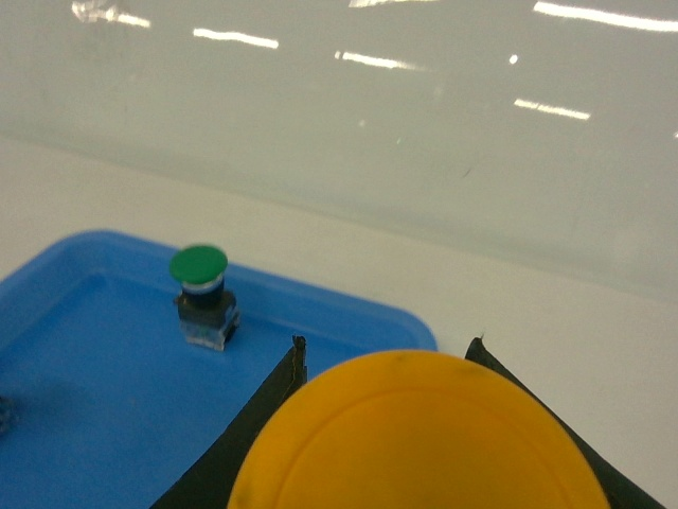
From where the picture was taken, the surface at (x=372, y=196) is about 18.7 inches away.
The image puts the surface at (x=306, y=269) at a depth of 15.8 inches.
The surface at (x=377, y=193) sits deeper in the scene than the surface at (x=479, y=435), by 14.8 inches.
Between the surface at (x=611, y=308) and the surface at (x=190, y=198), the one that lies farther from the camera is the surface at (x=190, y=198).
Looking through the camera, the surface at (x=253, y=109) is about 18.7 inches away.
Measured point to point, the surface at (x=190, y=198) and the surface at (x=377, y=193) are 8.3 inches apart.
